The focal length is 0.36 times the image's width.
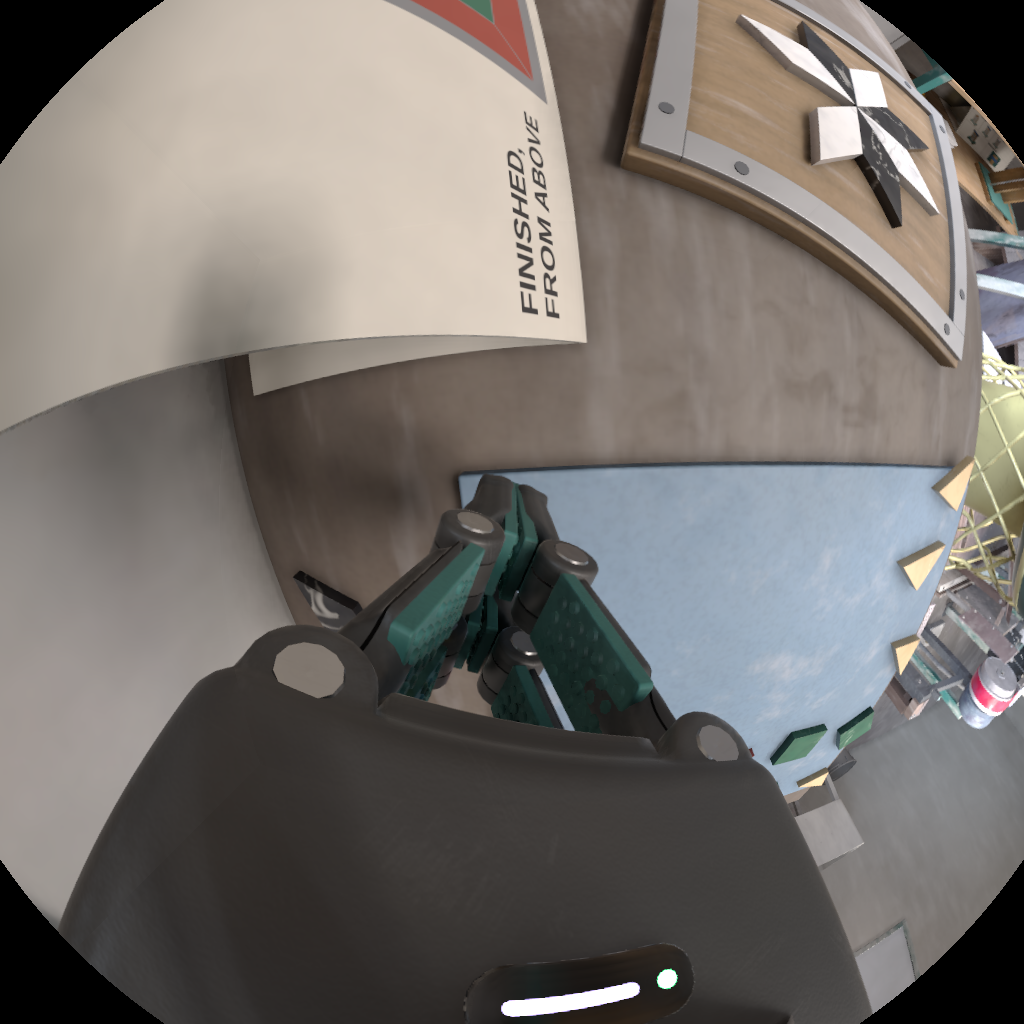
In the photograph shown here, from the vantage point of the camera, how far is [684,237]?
13.5cm

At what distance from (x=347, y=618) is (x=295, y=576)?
0.05m

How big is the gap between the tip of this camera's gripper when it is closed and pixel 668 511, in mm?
103

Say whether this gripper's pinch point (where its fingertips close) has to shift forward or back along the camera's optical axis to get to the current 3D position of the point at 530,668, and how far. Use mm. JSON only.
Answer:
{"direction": "back", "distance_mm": 35}

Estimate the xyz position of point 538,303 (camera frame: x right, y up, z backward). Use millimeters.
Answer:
(10, 76, -122)

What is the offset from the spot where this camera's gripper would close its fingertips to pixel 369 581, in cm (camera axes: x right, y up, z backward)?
(-8.4, -2.8, -9.7)

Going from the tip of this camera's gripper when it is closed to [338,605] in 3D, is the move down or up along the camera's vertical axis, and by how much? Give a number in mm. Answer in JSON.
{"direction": "down", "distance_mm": 45}

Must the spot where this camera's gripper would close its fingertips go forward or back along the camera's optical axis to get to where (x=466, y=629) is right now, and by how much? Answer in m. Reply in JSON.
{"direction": "back", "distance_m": 0.031}

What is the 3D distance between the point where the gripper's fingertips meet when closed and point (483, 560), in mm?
46

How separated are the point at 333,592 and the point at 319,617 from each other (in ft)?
0.08

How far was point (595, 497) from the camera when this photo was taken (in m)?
0.18

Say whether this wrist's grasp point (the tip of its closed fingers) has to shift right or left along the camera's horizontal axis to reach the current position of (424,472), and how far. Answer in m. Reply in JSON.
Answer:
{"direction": "left", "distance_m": 0.039}

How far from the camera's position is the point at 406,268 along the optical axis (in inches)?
2.94

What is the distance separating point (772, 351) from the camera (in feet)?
0.49

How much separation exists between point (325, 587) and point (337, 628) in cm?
3.0

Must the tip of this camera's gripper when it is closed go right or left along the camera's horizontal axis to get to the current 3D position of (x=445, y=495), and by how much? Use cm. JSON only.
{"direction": "left", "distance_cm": 2.9}

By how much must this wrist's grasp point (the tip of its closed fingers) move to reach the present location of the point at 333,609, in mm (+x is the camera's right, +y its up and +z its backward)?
(-113, -48, -97)

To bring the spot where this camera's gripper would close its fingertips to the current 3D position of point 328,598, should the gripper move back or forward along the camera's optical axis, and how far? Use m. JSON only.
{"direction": "forward", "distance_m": 0.094}

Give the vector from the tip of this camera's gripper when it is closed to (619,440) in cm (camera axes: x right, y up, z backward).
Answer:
(6.1, 5.3, -5.1)

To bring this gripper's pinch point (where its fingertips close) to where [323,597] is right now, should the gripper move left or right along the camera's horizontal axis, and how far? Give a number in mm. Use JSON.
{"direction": "left", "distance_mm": 118}
